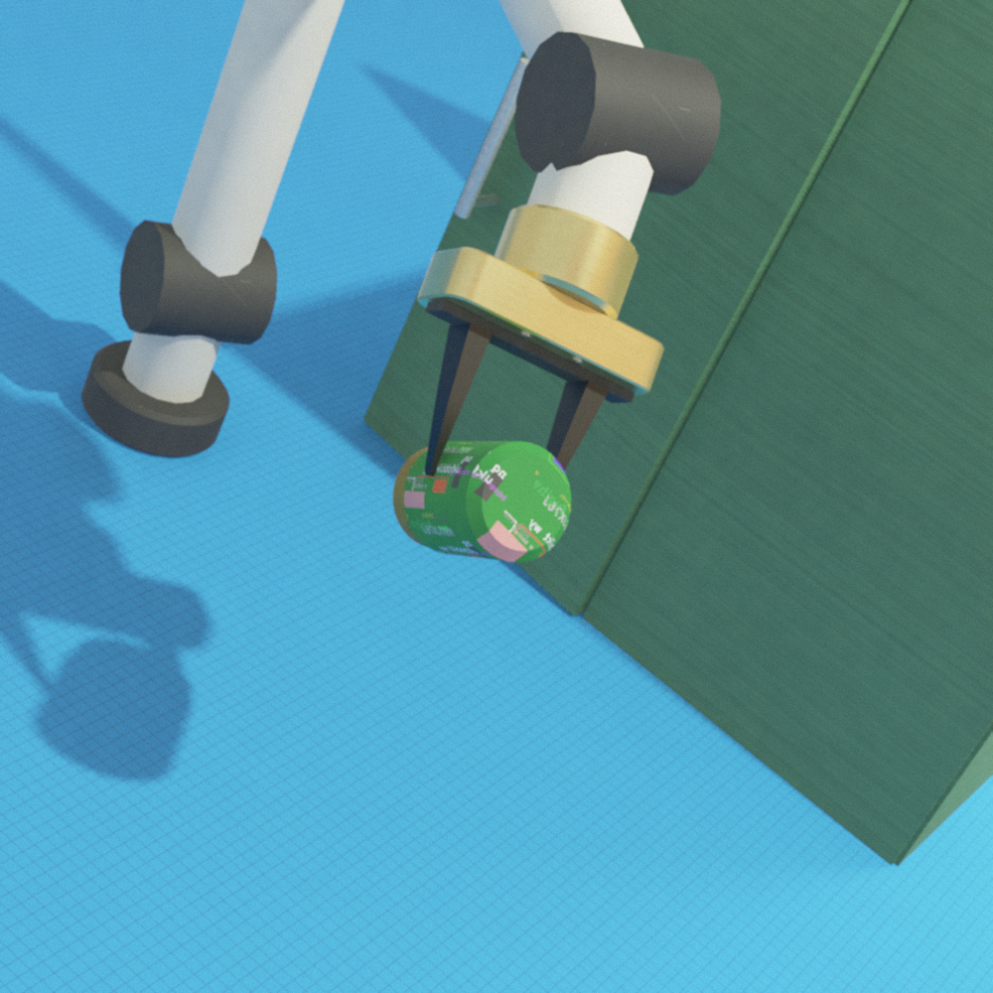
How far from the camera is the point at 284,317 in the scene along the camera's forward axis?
5.379 ft

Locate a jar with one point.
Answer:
(485,500)

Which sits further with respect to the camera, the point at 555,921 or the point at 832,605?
the point at 832,605

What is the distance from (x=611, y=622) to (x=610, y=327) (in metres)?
0.412

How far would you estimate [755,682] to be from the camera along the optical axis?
138.5 centimetres

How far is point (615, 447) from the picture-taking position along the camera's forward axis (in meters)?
1.397

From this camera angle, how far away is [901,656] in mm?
1317

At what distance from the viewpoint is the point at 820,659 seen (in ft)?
4.434

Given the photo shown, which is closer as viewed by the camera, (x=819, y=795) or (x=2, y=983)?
(x=2, y=983)

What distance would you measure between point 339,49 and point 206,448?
0.855m

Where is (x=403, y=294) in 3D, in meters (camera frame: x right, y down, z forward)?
(-0.081, -0.177, 1.755)

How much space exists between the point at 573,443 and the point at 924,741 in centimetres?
38.9

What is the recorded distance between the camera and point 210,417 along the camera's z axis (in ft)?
4.631

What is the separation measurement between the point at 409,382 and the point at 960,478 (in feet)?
1.453

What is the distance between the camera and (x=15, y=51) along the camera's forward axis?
1842mm

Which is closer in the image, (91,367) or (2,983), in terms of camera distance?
(2,983)

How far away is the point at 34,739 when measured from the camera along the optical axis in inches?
44.72

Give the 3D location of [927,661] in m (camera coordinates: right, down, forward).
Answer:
(0.281, 0.108, 1.307)
